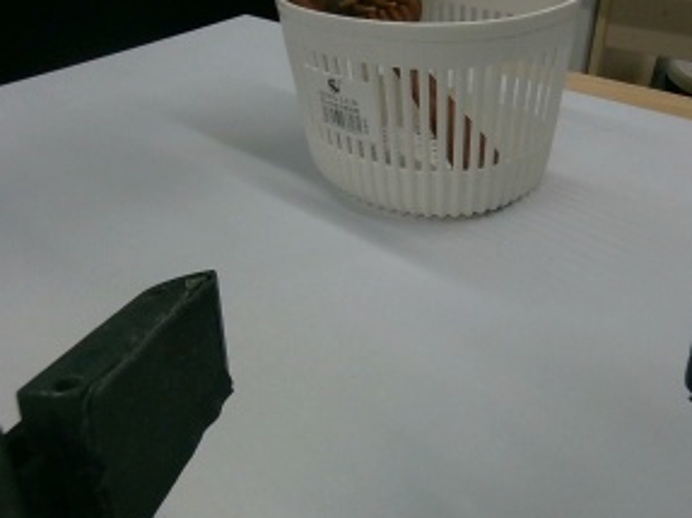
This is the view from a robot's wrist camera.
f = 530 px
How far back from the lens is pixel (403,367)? about 20.4 centimetres
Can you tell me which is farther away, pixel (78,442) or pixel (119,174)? pixel (119,174)
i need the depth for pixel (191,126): about 39.9 centimetres
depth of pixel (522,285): about 23.1 centimetres
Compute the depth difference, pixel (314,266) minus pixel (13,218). about -6.2 centimetres
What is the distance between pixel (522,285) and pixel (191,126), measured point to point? about 27.7 centimetres
